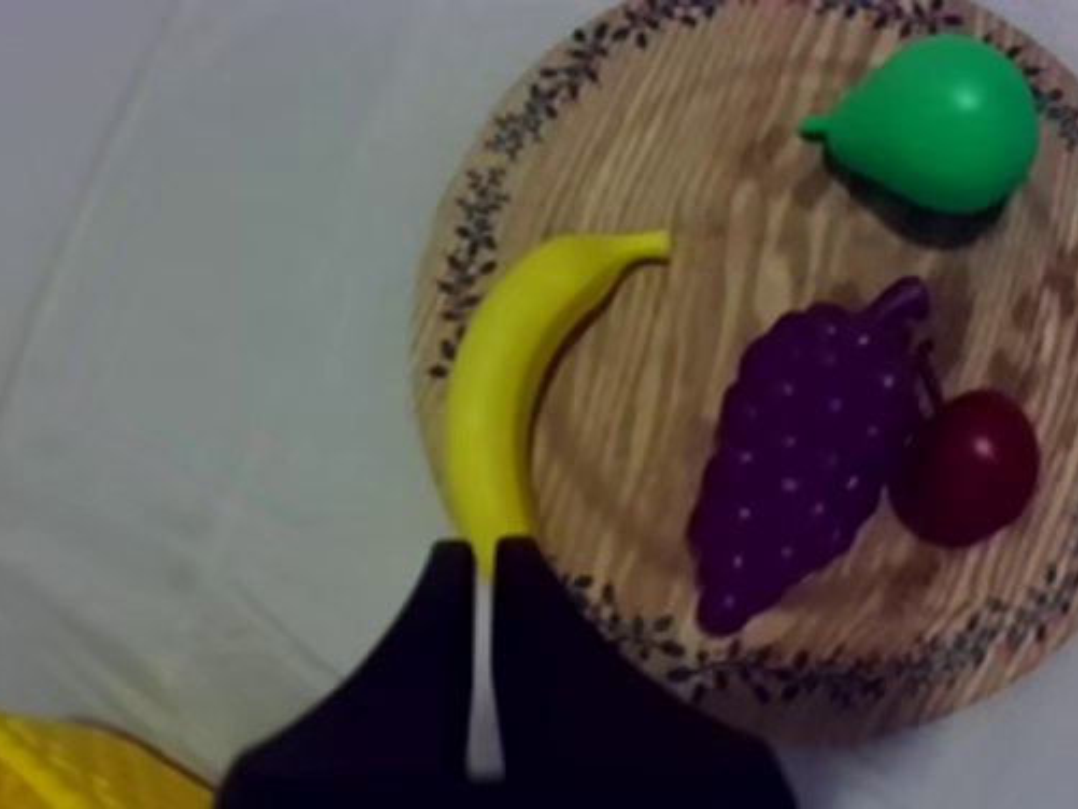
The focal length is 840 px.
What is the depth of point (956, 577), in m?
0.267
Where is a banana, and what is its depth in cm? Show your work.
Location: (558, 282)
Edge pixels: (456, 519), (594, 235)
Apparent size = √((594 − 456)² + (519 − 235)²) = 316 px
Real size ≈ 12.4 cm
Distance from the camera = focal length × real size / apparent size = 840 × 12.4 / 316 = 33.0 cm
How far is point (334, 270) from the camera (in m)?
0.399
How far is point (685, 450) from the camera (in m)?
0.320
